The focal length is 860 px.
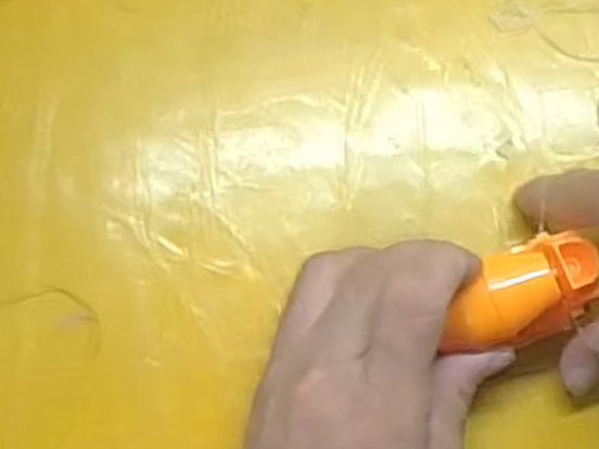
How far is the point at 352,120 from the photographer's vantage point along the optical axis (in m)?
0.40

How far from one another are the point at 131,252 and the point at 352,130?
4.34 inches

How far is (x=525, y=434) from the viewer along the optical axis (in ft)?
1.17

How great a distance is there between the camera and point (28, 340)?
0.38 m

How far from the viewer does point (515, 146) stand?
386mm

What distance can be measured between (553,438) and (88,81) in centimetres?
25.9

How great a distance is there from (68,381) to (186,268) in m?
0.06

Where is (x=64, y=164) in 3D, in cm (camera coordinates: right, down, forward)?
(-10.4, -2.8, 40.0)

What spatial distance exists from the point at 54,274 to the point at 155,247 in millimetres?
44

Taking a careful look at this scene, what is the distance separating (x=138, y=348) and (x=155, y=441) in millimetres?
38

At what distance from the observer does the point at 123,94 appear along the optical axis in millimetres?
405

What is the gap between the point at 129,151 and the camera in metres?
0.40

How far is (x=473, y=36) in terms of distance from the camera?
400 millimetres

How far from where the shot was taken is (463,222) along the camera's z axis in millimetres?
379

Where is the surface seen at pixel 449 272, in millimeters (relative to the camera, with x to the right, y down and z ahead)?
(51, 16, 294)

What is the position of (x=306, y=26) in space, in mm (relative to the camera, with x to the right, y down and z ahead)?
(3, -96, 410)

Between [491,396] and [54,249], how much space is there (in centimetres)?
19.6

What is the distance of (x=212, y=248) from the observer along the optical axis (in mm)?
384
